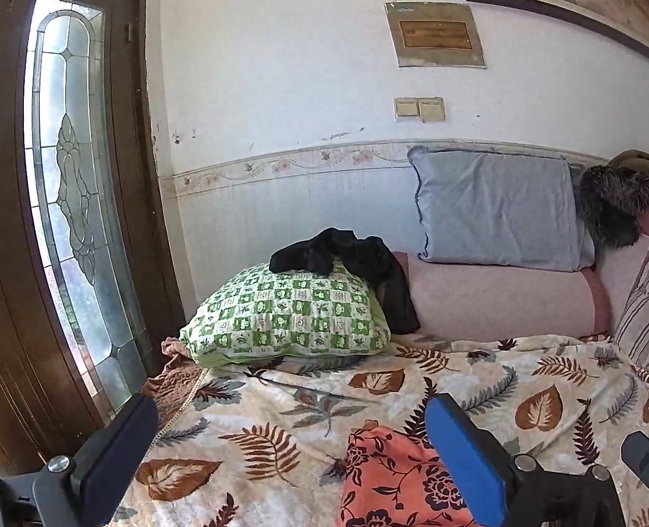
Where in the image do you see a crumpled black garment, and how far from the camera (in mm)? Answer in JSON. Answer: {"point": [344, 254], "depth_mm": 889}
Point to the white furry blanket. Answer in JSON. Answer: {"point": null}
Is there a leaf-print blanket in this image? Answer in JSON. Answer: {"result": true}
